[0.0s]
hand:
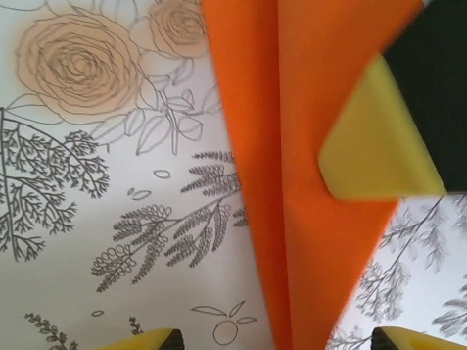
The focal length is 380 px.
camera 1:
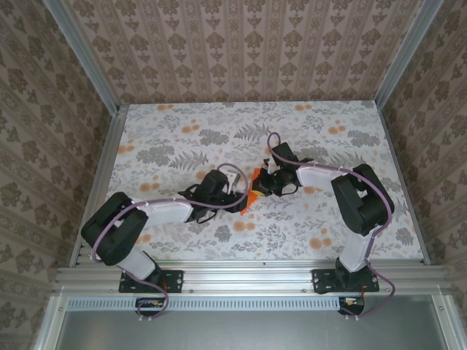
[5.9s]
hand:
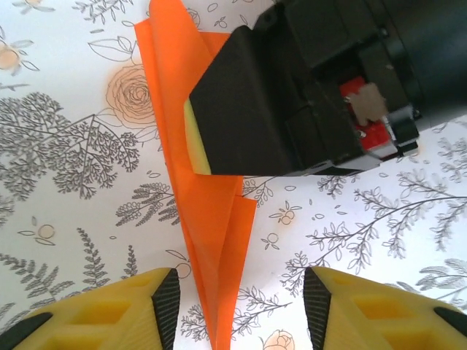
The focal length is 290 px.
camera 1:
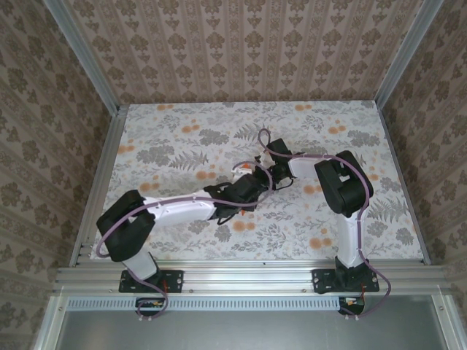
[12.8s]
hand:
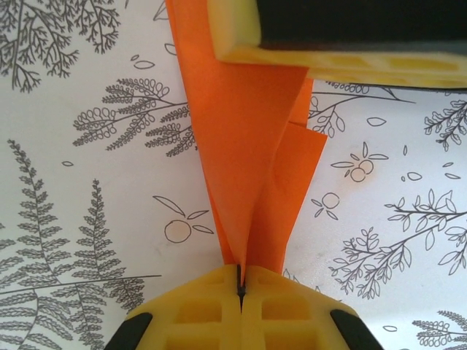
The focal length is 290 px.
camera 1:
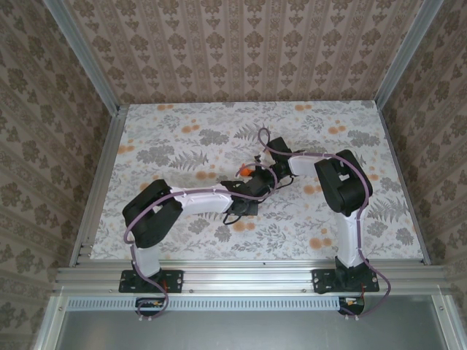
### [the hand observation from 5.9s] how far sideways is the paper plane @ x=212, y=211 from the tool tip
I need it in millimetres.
14 left

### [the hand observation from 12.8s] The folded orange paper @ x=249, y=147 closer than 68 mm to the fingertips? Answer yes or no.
Yes.

